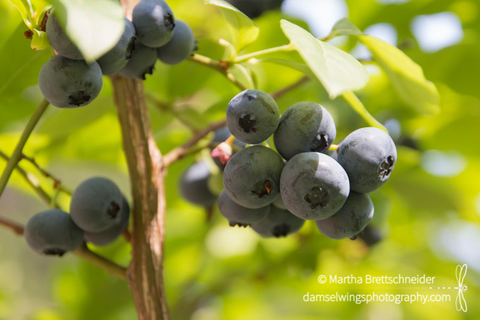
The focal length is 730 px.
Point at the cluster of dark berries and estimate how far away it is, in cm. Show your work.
Pixel: (300, 169)
Edges: (212, 153), (380, 186)
Apparent span = sqrt((380 - 212)^2 + (186 - 153)^2) = 171 px
Physical span: about 3.8 cm
Depth = focal length * physical span / apparent span = 730 * 3.8 / 171 = 16.2 cm
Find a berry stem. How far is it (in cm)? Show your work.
Pixel: (190, 143)
Edges: (163, 164), (224, 119)
Apparent span = sqrt((224 - 163)^2 + (164 - 119)^2) = 76 px
Physical span: about 2.2 cm
Depth = focal length * physical span / apparent span = 730 * 2.2 / 76 = 21.1 cm
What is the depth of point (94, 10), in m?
0.130
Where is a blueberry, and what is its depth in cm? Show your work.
Pixel: (313, 186)
Edges: (285, 167), (342, 204)
Apparent span = sqrt((342 - 285)^2 + (204 - 167)^2) = 68 px
Physical span: about 1.4 cm
Depth = focal length * physical span / apparent span = 730 * 1.4 / 68 = 15.0 cm
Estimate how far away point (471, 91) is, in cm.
26.0
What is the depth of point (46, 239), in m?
0.181
